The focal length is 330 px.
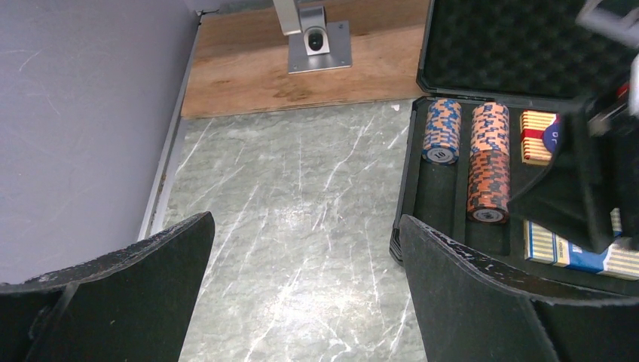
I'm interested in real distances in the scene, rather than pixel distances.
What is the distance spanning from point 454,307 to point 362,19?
53.9 cm

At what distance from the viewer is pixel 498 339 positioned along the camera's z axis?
0.069 metres

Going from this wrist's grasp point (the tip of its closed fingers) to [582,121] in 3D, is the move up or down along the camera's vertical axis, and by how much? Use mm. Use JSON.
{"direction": "up", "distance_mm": 51}

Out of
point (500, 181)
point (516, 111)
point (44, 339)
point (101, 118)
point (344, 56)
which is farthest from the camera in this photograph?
point (344, 56)

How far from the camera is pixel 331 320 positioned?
0.364 meters

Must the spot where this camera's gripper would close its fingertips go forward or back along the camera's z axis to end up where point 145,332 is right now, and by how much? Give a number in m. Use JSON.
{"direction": "back", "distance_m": 0.058}

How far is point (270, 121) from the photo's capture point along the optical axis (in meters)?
0.493

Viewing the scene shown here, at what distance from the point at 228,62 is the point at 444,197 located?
0.405 m

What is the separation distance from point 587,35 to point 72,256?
0.640 meters

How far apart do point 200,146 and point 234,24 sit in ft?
0.809

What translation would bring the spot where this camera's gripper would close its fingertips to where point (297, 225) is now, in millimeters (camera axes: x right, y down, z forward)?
(-21, 37, 268)

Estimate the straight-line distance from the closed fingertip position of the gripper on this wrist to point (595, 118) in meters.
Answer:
0.167

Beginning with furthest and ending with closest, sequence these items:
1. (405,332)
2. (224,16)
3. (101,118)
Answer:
(224,16) > (101,118) > (405,332)

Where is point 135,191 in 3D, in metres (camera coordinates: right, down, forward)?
(-0.273, 0.012, 0.481)

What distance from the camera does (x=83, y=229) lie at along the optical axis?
1.297ft

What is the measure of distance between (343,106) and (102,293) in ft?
1.446

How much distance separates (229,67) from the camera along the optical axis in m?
0.537

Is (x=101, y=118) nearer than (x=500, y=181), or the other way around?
(x=500, y=181)

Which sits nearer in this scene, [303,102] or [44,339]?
[44,339]

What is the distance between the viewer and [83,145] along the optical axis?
0.397 m

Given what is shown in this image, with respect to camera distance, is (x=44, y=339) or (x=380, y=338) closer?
(x=44, y=339)

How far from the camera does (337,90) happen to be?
0.482 metres

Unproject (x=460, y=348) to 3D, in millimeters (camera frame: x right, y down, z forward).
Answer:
(38, 44, 87)

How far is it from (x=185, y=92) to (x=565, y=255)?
21.38 inches

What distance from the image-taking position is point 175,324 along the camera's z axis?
0.110 meters

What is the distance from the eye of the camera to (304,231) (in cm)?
41.3

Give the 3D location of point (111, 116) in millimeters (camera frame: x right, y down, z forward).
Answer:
(-283, -91, 441)
